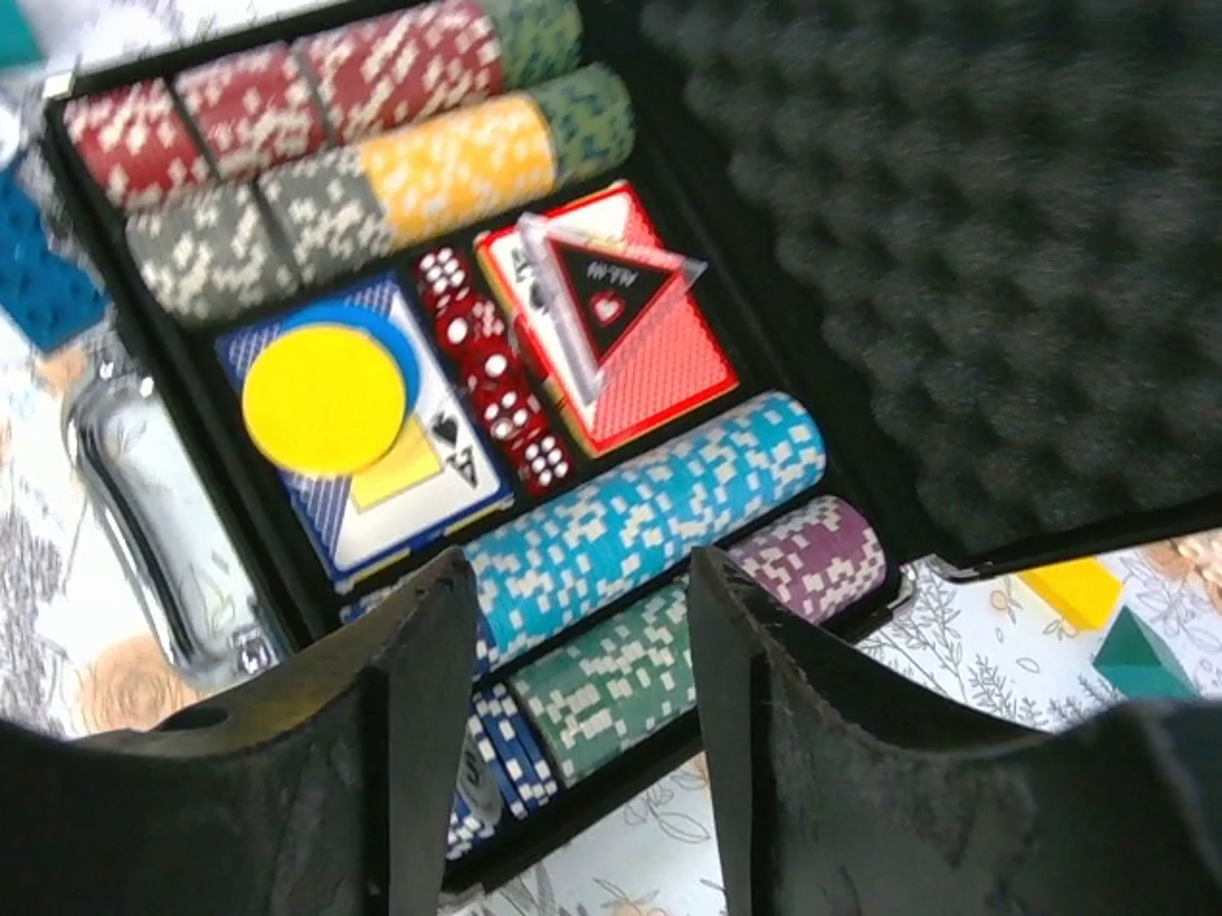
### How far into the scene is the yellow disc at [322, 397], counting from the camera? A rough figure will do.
Depth: 27 cm.

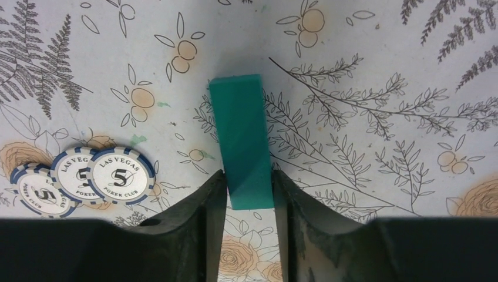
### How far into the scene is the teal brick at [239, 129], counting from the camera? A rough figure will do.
Depth: 13 cm.

